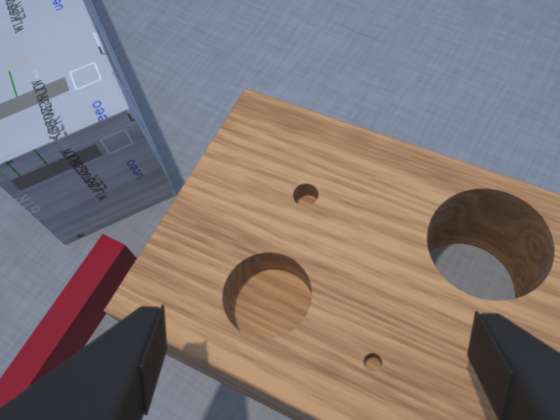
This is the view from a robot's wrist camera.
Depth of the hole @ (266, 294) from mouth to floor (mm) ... 14 millimeters
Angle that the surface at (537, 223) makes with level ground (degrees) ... 90 deg
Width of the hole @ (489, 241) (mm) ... 34 millimeters
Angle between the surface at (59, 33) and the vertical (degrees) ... 90 deg
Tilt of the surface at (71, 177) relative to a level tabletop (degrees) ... 90 deg
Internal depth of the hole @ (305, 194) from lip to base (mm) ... 8 millimeters
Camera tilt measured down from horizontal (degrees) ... 62 deg
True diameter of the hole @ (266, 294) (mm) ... 25 millimeters
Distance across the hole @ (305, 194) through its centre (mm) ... 8 millimeters
